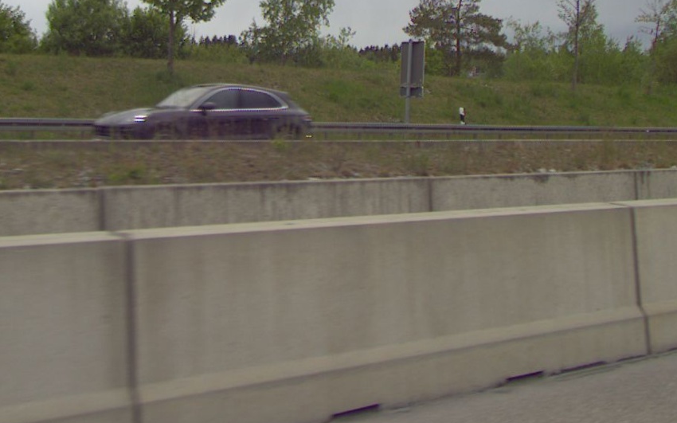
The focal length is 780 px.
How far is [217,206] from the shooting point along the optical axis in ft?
21.3

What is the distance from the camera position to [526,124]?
36.5 metres

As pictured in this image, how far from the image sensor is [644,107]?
4672cm

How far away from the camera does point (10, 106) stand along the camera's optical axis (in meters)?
22.7

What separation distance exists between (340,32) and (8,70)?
66.1 feet

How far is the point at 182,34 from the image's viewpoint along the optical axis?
34.1m

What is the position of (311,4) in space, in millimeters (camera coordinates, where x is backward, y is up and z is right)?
(-40096, 10293, -1363)

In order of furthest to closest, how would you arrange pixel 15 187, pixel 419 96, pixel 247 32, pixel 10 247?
pixel 247 32, pixel 419 96, pixel 15 187, pixel 10 247

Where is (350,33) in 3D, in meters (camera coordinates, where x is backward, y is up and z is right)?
(-41.27, 9.05, 0.61)

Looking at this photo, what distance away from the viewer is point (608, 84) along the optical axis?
5067 centimetres

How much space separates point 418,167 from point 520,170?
1.67m

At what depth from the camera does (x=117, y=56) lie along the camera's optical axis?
3158 cm

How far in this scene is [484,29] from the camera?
155 ft

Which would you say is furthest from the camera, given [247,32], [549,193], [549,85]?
[549,85]

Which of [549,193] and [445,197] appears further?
[549,193]

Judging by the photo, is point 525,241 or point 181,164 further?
point 181,164

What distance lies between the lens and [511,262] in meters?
4.74

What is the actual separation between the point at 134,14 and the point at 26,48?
5960 mm

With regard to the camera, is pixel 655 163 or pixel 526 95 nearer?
pixel 655 163

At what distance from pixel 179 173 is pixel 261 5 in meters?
33.7

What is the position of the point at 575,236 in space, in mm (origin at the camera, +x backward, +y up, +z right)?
(-5060, -131, 1406)

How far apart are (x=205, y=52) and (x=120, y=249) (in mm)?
31728

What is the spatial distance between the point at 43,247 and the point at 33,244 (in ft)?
0.28
